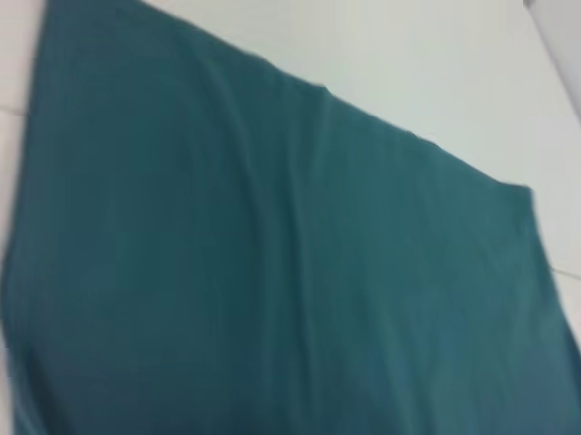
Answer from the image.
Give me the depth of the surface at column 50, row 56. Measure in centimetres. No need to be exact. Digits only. 32
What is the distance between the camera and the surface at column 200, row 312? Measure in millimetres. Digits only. 307
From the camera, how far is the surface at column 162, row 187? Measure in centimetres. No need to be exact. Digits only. 33
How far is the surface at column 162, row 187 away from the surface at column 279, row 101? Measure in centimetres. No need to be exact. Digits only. 15
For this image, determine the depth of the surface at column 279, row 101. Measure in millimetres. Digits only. 435
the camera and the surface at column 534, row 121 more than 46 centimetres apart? Yes.
